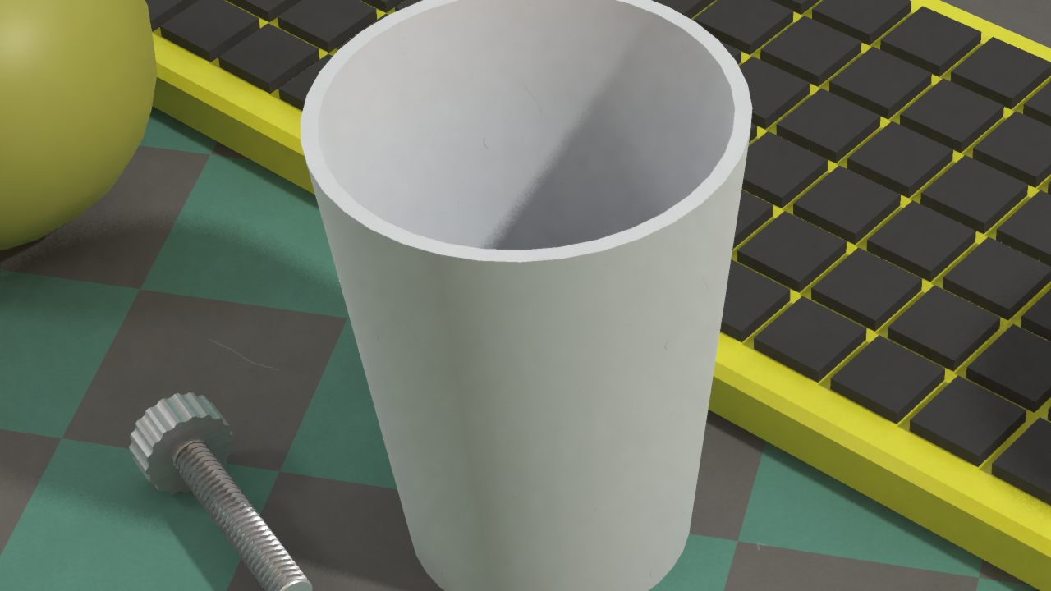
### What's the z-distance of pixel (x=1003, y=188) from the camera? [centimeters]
63.4

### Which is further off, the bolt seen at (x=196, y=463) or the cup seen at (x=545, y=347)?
bolt

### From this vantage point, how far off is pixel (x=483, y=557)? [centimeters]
56.0

